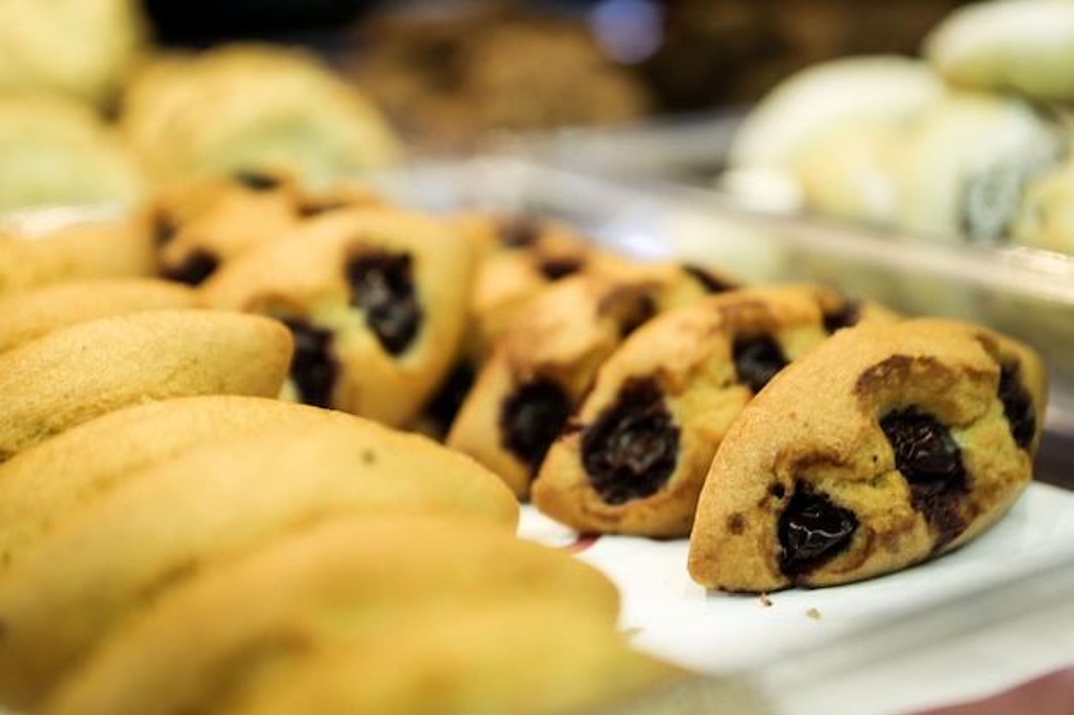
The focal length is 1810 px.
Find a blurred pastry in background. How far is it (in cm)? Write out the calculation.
Location: (251, 115)
Edge pixels: (124, 105), (392, 129)
Span in the image = sqrt((392 - 124)^2 + (129 - 105)^2) = 269 px
Real span ≈ 9.8 cm
Depth = focal length * real span / span in the image = 1810 * 9.8 / 269 = 65.9 cm
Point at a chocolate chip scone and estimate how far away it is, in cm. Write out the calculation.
Location: (678, 405)
Edge pixels: (555, 518), (808, 285)
Span in the image = sqrt((808 - 555)^2 + (518 - 285)^2) = 344 px
Real span ≈ 7.3 cm
Depth = focal length * real span / span in the image = 1810 * 7.3 / 344 = 38.4 cm
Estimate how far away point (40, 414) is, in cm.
34.4
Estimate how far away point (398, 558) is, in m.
0.28
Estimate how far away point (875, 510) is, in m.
0.34
